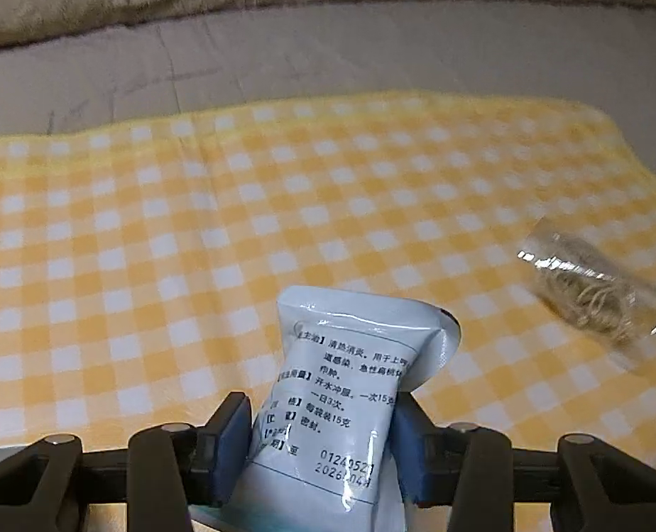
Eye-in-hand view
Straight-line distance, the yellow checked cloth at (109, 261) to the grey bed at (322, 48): 39 centimeters.
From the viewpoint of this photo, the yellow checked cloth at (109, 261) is 35 centimeters away.
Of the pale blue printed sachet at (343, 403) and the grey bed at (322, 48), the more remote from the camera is the grey bed.
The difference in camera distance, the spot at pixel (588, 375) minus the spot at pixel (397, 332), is 16 centimeters.
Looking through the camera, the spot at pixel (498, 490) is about 8 centimeters away.
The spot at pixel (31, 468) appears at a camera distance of 8 centimeters.
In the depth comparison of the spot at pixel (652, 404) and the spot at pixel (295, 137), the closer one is the spot at pixel (652, 404).
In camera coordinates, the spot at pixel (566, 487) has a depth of 8 centimeters.
